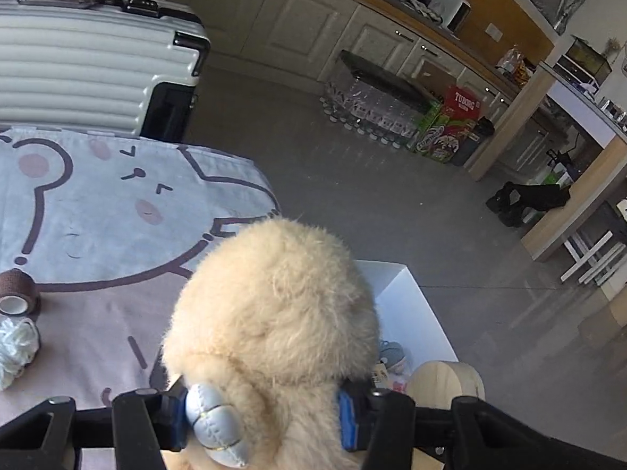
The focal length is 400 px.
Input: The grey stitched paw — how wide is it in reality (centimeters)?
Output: 1.4
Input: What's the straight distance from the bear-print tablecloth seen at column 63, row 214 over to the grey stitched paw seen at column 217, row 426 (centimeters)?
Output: 41.5
